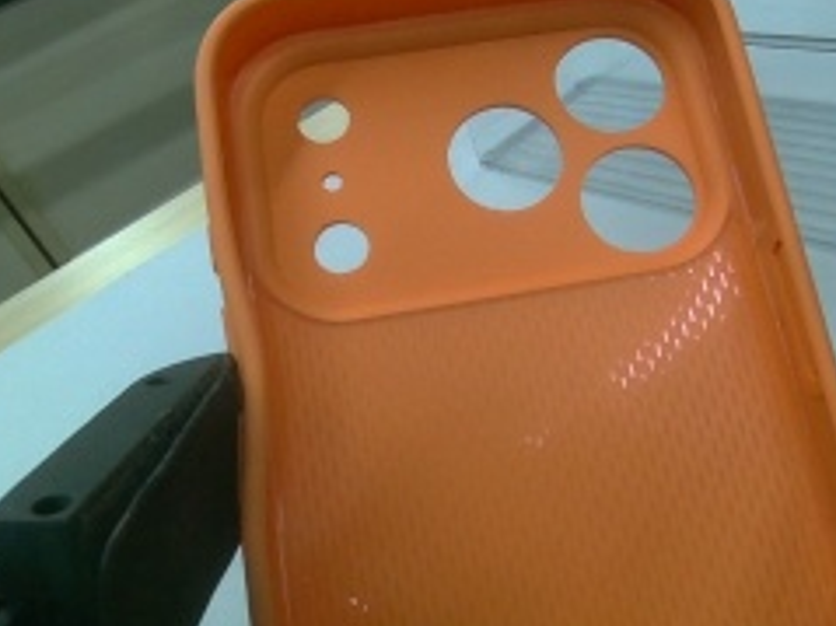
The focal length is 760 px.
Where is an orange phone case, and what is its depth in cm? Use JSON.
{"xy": [550, 456], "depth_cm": 9.1}
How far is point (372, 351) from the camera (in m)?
0.09
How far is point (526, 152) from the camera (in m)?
0.36
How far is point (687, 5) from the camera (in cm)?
10.2
